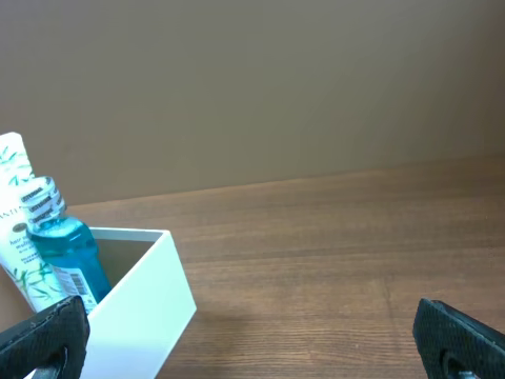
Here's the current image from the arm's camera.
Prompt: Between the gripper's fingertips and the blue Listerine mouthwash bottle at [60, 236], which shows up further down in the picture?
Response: The gripper's fingertips.

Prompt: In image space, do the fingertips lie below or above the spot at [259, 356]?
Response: Above.

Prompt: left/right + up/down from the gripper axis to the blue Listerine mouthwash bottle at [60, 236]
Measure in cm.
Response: Left by 17.3 cm / down by 8.8 cm.

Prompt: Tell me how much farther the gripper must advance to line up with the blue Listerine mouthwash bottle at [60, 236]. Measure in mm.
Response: 176 mm.

